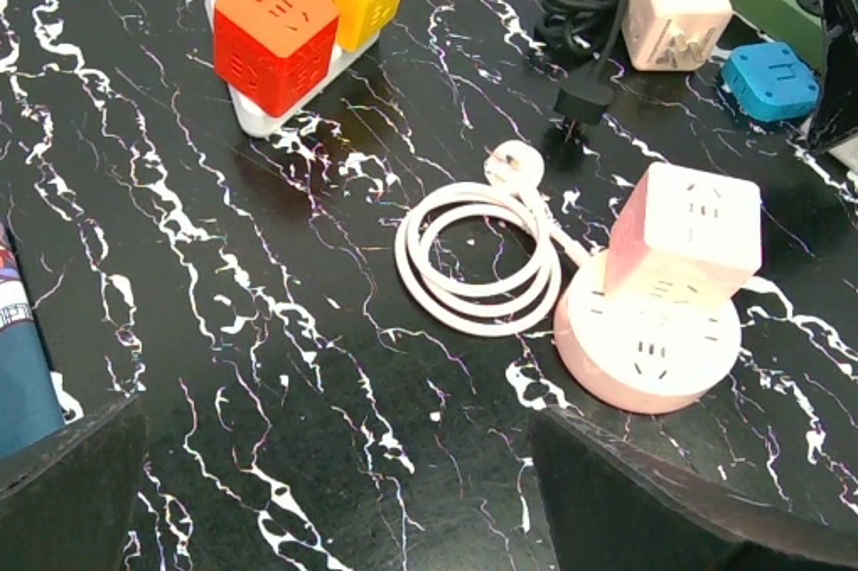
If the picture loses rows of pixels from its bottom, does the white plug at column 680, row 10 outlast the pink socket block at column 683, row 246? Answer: Yes
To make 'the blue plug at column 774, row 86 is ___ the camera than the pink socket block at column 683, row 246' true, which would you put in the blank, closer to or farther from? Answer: Farther from
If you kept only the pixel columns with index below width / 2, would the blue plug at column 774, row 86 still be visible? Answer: No
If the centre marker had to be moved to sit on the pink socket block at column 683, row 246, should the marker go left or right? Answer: Right
